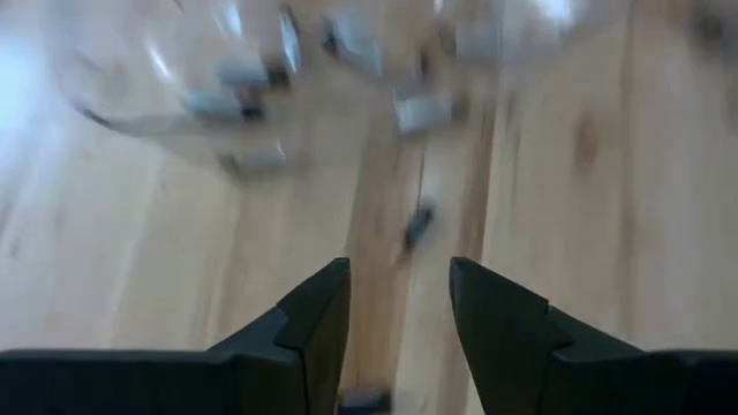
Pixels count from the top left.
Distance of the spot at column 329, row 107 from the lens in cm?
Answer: 26.3cm.
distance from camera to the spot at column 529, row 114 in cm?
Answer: That's 26.2cm.
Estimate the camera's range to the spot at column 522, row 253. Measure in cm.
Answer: It's 24.2cm away.
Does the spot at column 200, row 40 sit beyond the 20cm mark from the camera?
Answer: Yep
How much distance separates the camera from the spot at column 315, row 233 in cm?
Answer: The spot at column 315, row 233 sits about 24.5cm away.
